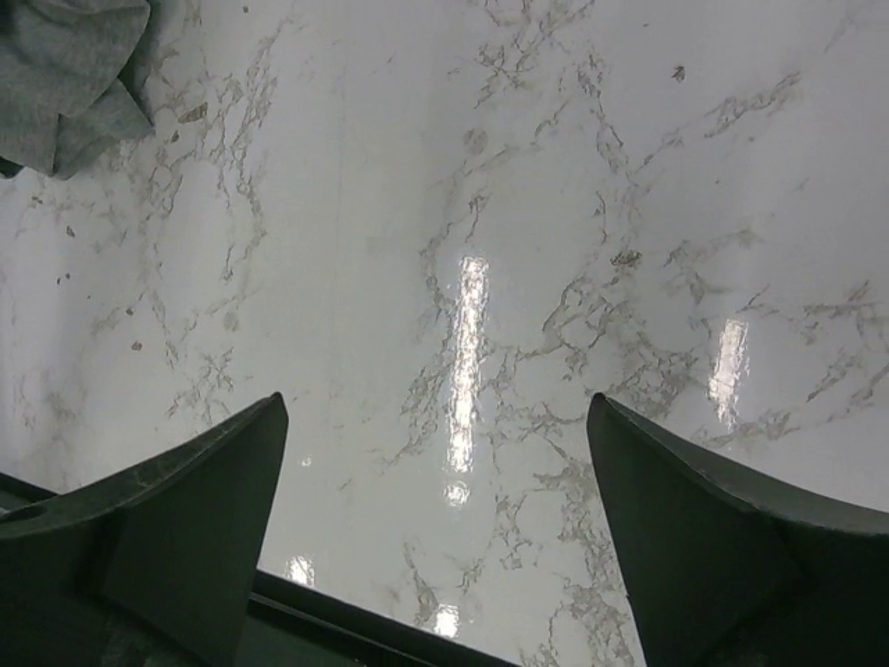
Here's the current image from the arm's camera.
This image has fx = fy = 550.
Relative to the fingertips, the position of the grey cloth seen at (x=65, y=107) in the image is higher.
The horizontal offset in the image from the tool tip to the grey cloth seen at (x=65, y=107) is 21.9 cm to the left.
